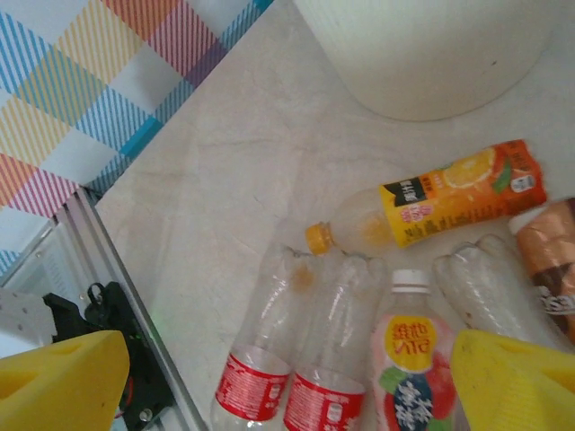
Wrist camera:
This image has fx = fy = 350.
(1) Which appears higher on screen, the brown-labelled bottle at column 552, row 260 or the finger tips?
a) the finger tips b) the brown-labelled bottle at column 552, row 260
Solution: b
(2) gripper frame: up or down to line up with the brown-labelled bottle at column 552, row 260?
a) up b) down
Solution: b
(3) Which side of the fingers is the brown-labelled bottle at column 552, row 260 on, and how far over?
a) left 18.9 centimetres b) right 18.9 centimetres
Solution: b
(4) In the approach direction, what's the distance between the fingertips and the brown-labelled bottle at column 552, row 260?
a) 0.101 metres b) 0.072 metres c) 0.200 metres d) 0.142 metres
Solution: d
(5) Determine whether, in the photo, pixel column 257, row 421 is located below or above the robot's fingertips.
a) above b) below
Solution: b
